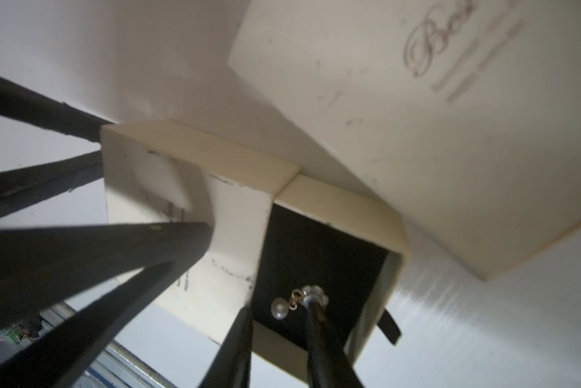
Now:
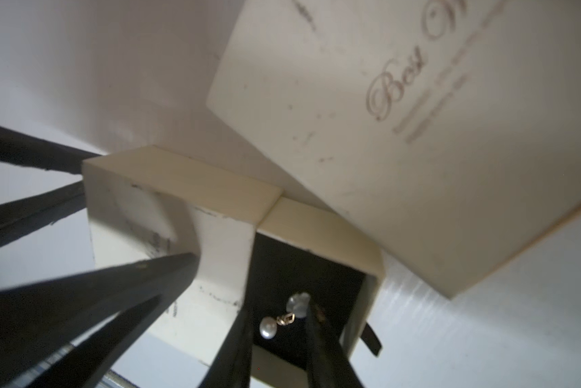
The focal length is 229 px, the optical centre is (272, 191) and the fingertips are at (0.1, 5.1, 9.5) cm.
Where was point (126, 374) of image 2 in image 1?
[135, 351]
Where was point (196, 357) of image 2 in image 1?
[206, 333]
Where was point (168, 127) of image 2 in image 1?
[186, 101]
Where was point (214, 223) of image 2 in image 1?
[230, 192]
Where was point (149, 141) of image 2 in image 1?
[167, 116]
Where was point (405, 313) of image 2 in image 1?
[425, 304]
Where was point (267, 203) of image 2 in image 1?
[285, 177]
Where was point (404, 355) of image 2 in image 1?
[423, 348]
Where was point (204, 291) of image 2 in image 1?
[216, 265]
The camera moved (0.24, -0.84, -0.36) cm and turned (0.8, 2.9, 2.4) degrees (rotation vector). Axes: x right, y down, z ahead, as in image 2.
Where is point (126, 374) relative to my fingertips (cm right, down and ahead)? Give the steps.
Same point in image 1: (135, 351)
Lens distortion: small
Corrected for the turn = (135, 351) rotated by (-0.8, -2.9, -2.4) degrees = (125, 367)
Disparity in y = 367 - 374 = -7 px, too small to triangulate
Estimated depth ~ 19.4 cm
Right of the camera ~ -12.5 cm
Down from the camera ~ 14.6 cm
Offset = (right, down, depth) - fingertips = (-12.5, 14.6, 19.4) - (0.1, 5.1, 9.5) = (-12.6, 9.5, 9.9) cm
Between the fingers? no
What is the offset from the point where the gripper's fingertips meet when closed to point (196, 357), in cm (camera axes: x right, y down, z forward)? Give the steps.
Same point in image 1: (206, 333)
Lens distortion: small, but non-square pixels can throw off triangulation
Estimated depth ~ 10.8 cm
Right of the camera ~ -3.6 cm
Down from the camera ~ 7.3 cm
Offset = (right, down, depth) - fingertips = (-3.6, 7.3, 10.8) - (0.1, 5.1, 9.5) = (-3.7, 2.2, 1.3) cm
Between the fingers? no
